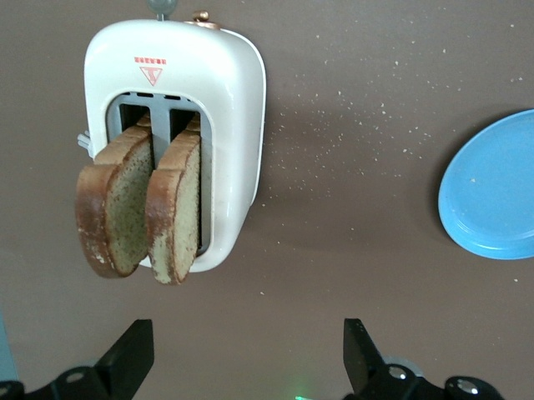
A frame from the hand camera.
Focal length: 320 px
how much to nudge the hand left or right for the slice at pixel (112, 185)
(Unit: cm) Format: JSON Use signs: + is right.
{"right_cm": -9.7}
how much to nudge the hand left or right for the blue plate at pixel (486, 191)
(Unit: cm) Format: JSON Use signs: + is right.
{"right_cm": 28.9}
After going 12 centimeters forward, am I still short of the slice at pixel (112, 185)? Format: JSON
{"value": false}
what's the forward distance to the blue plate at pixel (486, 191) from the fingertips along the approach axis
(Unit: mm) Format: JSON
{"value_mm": 254}
